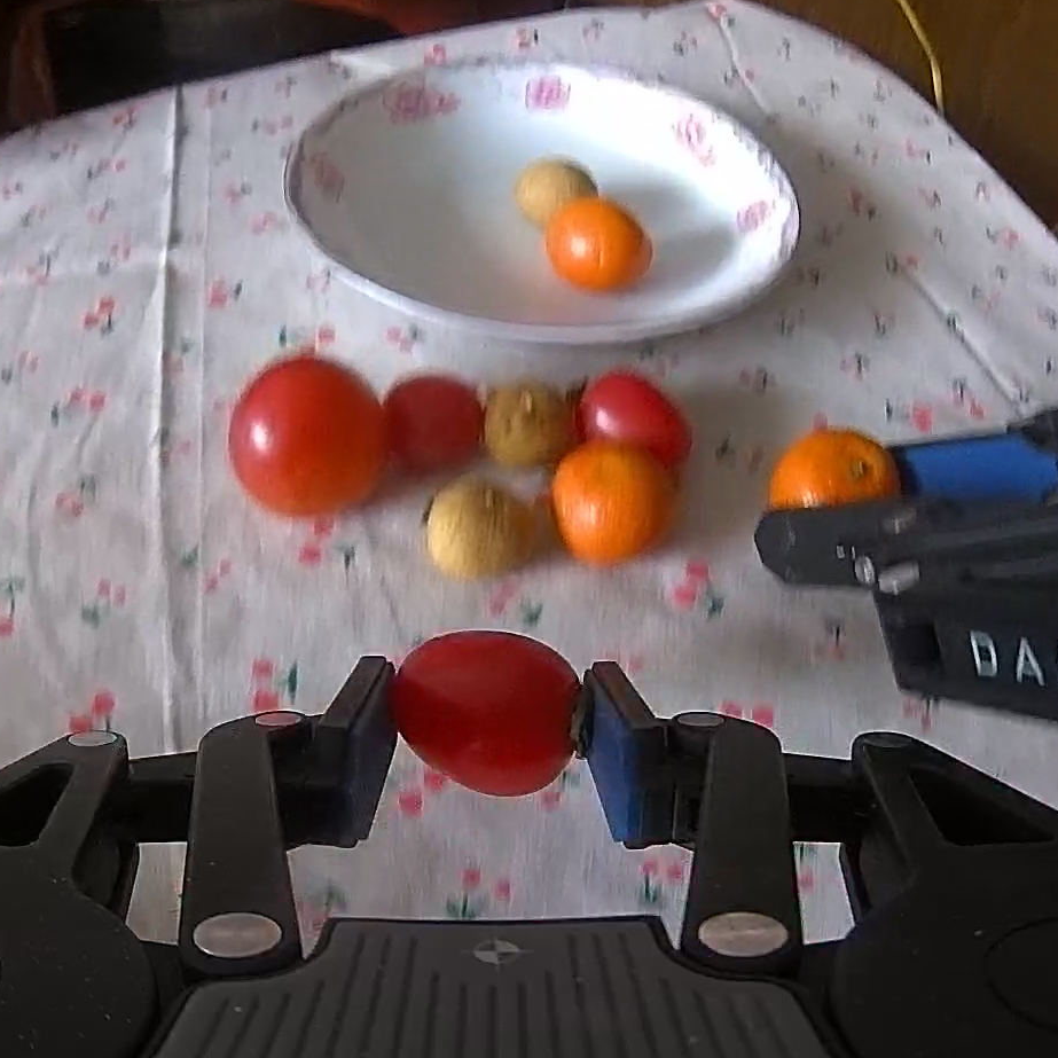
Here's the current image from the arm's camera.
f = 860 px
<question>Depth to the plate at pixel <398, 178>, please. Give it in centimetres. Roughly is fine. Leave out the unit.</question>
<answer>32</answer>
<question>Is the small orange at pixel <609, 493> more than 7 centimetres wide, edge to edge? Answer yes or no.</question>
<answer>No.</answer>
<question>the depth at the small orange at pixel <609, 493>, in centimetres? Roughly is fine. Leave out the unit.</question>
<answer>21</answer>
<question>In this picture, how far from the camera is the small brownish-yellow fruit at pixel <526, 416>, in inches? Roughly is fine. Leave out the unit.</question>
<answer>9</answer>
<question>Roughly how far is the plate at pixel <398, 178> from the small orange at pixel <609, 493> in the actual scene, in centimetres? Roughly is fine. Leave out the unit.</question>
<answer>17</answer>
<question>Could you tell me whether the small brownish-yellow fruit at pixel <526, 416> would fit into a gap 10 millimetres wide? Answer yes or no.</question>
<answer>No.</answer>
